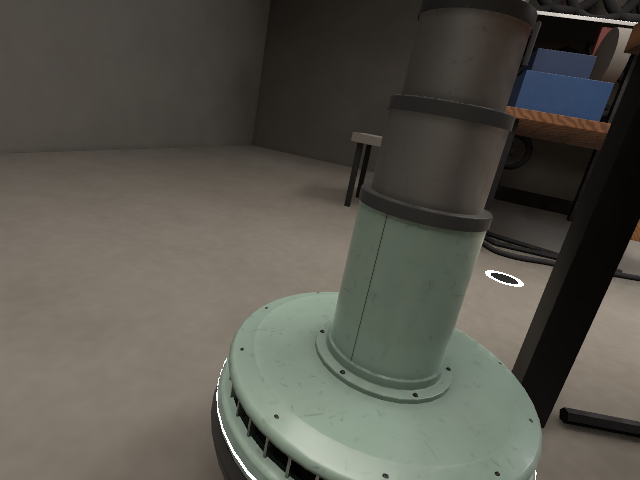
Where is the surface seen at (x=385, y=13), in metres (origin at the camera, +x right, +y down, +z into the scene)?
(0.816, -2.821, 4.763)

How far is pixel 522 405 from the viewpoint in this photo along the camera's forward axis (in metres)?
0.50

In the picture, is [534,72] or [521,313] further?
[534,72]

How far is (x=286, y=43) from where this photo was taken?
16.978 feet

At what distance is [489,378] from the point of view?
1.783 ft

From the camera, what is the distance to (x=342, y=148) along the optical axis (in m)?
5.32

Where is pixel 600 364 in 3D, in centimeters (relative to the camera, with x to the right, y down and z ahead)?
(89.5, 39.7, 122.0)

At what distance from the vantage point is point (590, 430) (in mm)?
901

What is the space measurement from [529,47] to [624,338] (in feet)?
5.21

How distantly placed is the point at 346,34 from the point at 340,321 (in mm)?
5240

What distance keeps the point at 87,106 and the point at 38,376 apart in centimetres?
273.5

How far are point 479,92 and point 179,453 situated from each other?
2.279ft

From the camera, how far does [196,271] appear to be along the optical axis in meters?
1.31

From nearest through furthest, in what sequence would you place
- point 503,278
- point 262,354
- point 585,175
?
point 262,354 < point 503,278 < point 585,175

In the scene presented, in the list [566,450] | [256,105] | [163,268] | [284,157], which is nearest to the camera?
[566,450]

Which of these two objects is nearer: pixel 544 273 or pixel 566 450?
pixel 566 450

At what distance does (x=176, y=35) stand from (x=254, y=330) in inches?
151.44

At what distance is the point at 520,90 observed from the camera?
7.206 ft

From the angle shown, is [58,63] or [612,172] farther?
[58,63]

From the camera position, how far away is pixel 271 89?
5384 mm

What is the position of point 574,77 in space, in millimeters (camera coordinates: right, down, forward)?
(1406, -898, 2112)

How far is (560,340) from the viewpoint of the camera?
32.17 inches

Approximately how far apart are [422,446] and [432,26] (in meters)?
0.44
